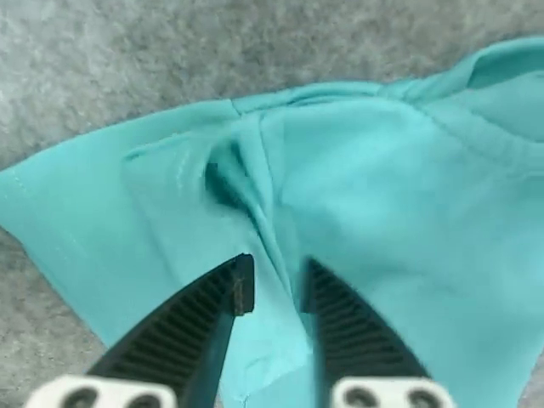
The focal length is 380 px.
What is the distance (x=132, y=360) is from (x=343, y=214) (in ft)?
0.27

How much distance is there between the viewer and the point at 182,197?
0.14 metres

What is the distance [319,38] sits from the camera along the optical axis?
0.12 meters

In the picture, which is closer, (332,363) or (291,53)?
(332,363)

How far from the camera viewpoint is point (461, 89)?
119 millimetres

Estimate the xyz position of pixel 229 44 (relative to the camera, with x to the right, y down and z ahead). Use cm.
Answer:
(-1.6, -5.1, 12.2)

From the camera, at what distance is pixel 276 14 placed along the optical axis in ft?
0.39

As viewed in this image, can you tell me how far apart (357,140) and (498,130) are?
0.04 metres

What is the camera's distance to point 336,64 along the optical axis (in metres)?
0.12

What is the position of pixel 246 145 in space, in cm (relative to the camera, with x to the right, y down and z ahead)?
(-1.1, -1.9, 12.7)

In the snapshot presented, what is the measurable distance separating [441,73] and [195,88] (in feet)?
0.26

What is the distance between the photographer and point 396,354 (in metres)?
0.09

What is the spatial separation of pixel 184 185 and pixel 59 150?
4.6 centimetres

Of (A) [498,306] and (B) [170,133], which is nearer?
(B) [170,133]

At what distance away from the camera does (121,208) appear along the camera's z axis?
145mm

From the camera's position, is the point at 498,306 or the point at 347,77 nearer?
the point at 347,77

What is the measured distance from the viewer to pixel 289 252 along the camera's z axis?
0.474ft
